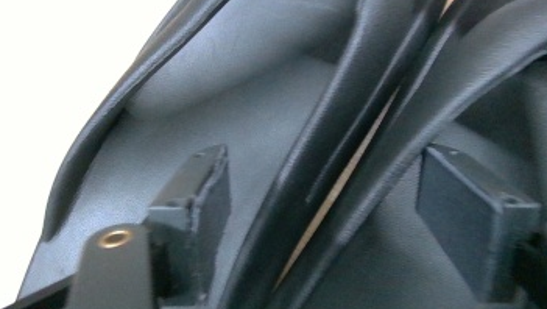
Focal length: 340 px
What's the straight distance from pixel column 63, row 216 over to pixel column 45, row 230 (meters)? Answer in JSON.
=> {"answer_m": 0.009}
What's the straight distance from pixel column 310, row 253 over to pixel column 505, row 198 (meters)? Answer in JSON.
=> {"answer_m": 0.060}
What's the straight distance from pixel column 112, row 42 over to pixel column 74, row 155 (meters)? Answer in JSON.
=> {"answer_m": 0.069}
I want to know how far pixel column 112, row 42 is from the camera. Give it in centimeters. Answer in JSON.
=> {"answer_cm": 18.9}
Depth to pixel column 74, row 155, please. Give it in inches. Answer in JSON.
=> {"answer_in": 6.2}
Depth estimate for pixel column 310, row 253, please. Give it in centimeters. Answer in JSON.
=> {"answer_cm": 11.0}
